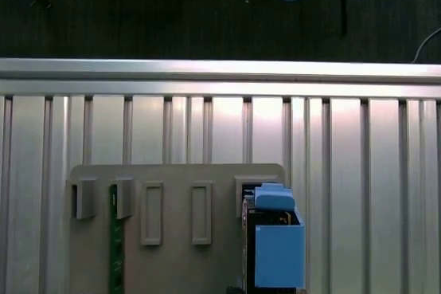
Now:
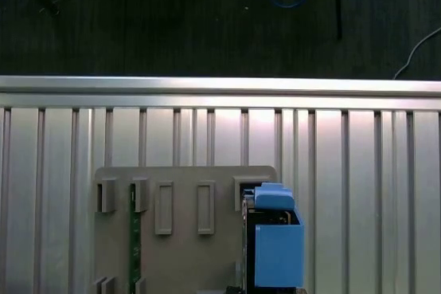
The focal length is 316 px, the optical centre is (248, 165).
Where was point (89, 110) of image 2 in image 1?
[65, 98]
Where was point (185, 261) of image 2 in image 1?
[177, 277]
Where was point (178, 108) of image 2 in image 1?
[170, 96]
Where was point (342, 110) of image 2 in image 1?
[361, 99]
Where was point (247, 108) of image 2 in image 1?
[251, 96]
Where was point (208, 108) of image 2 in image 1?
[205, 96]
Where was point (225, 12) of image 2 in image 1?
[225, 5]
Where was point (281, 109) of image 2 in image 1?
[290, 98]
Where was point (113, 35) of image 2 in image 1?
[107, 29]
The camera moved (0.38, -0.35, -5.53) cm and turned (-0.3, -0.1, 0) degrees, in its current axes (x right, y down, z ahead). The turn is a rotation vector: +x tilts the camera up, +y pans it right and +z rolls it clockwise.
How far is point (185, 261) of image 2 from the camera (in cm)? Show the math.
Same point in image 1: (177, 277)
Lens distortion: small
With the camera's turn undone = (177, 277) rotated by (0.3, 0.1, 0) degrees = (178, 275)
Parallax in y = 275 - 261 = 14 px
Pixels from centre = 275 - 165 = 110 px
Depth = (focal length × move down - pixels from centre × move ahead) / parallax = (316 × (-0.35) - 110 × (-5.53)) / 14 = (-110.6 - (-608.3)) / 14 = 497.7 / 14 = 35.5 cm
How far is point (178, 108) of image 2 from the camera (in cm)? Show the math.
Same point in image 1: (170, 96)
Lens distortion: small
With the camera's turn undone = (170, 96) rotated by (0.3, 0.1, 0) degrees = (170, 94)
Parallax in y = 94 - 108 = -14 px
Pixels from centre = 94 - 165 = -71 px
Depth = (focal length × move down - pixels from centre × move ahead) / parallax = (316 × (-0.35) - (-71) × (-5.53)) / (-14) = (-110.6 - 392.63) / (-14) = -503.23 / (-14) = 35.9 cm
